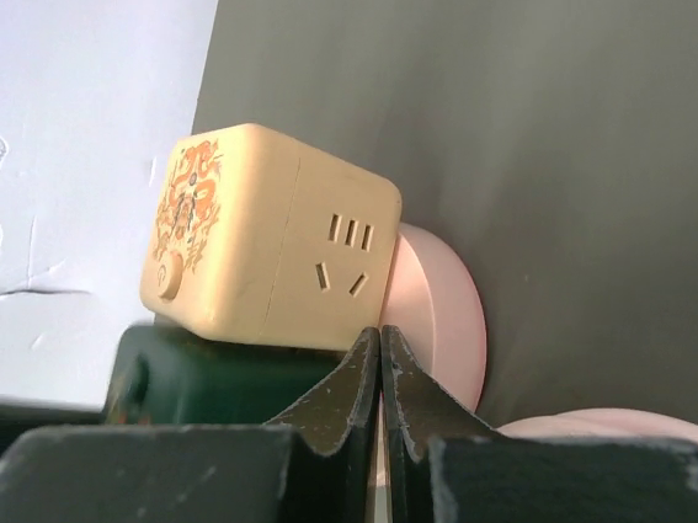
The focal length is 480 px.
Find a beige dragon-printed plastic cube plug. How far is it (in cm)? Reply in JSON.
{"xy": [275, 235], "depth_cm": 12.4}
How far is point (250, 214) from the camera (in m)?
0.119
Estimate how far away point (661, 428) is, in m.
0.119
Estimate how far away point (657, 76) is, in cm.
12.8
